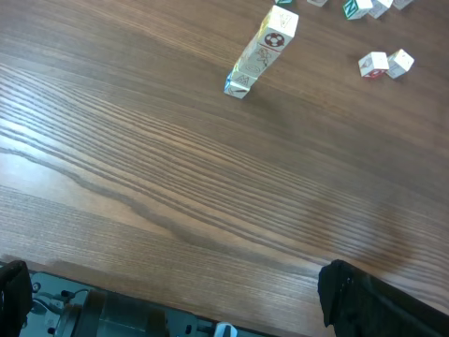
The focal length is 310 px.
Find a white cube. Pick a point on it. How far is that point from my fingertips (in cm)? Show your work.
Where the fingertips would meet: pixel (177, 276), depth ≈ 9.5 cm
White cube: pixel (400, 61), depth ≈ 50.2 cm
Ahead = object depth - fingertip depth = 50.2 - 9.5 = 40.7 cm
Right of the fingertips ≈ 37.0 cm
Down from the fingertips ≈ -21.4 cm
Straight-line distance = √(ahead² + right² + down²) = √(40.7² + 37.0² + (-21.4)²) = 59.0 cm
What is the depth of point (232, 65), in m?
0.470
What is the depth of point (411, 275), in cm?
46.1
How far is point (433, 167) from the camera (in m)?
0.510
